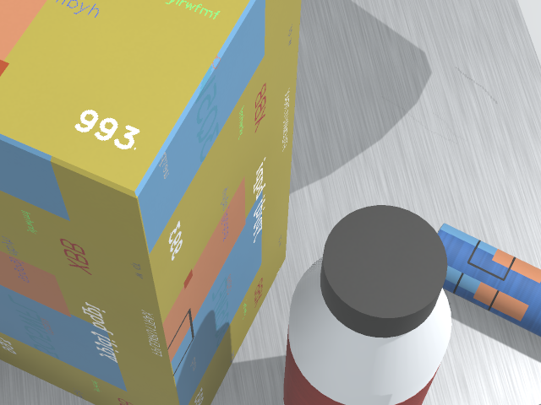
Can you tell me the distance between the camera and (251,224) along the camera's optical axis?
0.311m

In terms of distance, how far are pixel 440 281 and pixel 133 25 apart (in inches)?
3.77

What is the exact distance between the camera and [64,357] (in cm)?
33.0

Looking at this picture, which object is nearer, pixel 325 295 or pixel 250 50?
pixel 250 50

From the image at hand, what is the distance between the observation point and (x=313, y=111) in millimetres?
423

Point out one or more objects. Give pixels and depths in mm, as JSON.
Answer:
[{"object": "bottle", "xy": [369, 314], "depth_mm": 254}]

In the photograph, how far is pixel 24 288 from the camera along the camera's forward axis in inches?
11.26

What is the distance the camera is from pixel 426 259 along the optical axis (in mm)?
261

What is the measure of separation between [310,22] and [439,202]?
9.5 cm

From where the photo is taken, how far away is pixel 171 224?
23.2cm

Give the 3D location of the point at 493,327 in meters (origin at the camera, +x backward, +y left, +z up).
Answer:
(-0.382, -0.078, -0.044)

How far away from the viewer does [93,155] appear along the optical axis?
20.6 centimetres

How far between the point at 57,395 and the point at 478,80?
203mm

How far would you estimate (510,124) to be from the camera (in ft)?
1.382

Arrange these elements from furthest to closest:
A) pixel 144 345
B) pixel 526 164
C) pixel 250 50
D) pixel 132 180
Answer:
pixel 526 164, pixel 144 345, pixel 250 50, pixel 132 180

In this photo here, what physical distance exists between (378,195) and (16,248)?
178 mm

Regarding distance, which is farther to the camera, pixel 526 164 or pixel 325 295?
pixel 526 164

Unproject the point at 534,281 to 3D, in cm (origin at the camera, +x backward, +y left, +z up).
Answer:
(-36.7, -9.0, -2.7)
